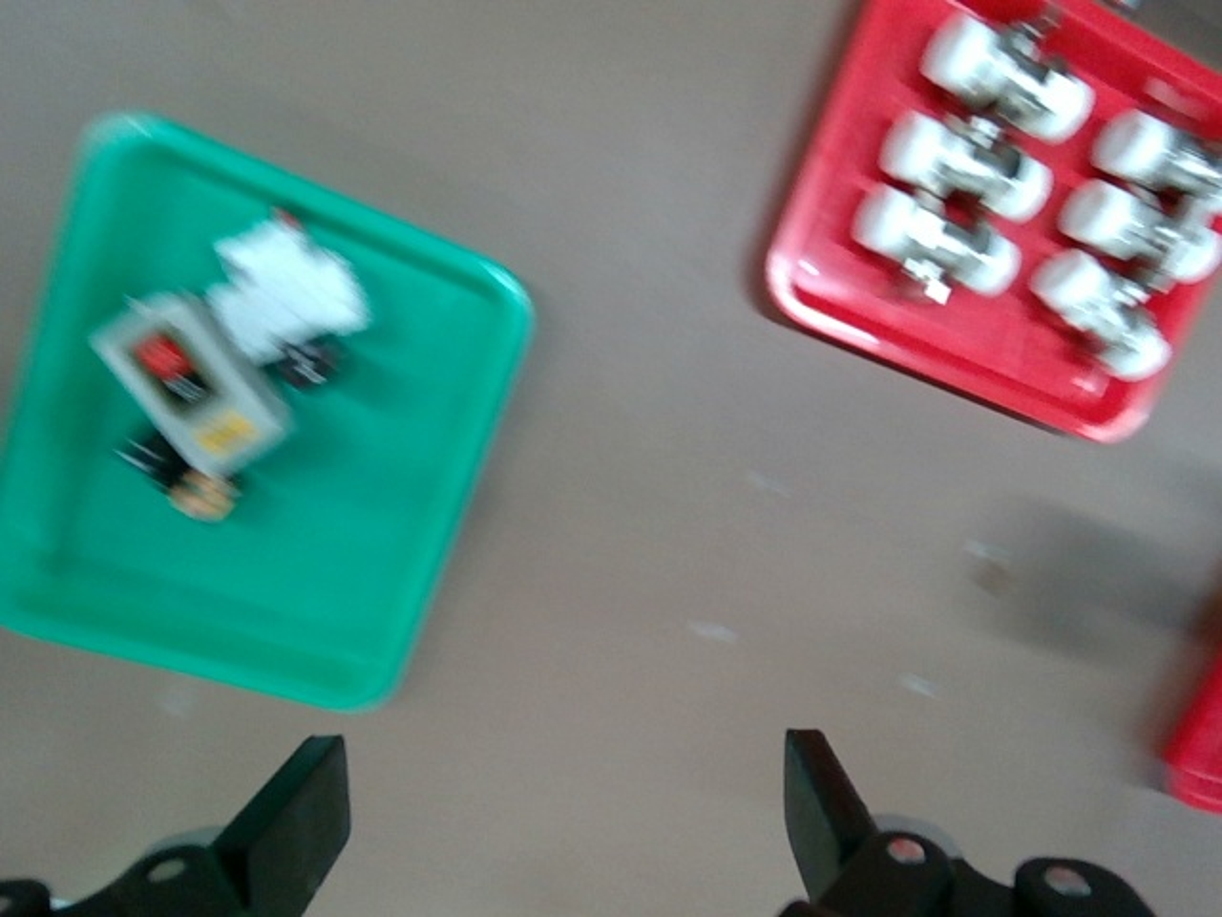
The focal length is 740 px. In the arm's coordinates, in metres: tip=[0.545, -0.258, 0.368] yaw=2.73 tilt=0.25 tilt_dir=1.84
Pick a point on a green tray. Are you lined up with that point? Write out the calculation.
Green tray: at (294, 600)
Going straight down, the gripper lands at: (515, 410)
Offset right in the picture ~ -0.163 m
Offset up in the picture ~ -0.128 m
Picture right, in the arm's axes = (cos(yaw), sin(yaw)) = (cos(2.73), sin(2.73)) = (-0.916, 0.400)
Picture up, in the arm's axes = (-sin(yaw), cos(yaw)) = (-0.400, -0.916)
Move = offset right * picture right + offset up * picture up = -0.163 * (-0.916, 0.400) + (-0.128) * (-0.400, -0.916) = (0.201, 0.052) m
New position = tip + move = (0.545, -0.258) + (0.201, 0.052) = (0.746, -0.206) m
Distance to move = sqrt(0.201**2 + 0.052**2) = 0.208 m
Lined up (within 0.02 m)? 0.208 >= 0.02, so no
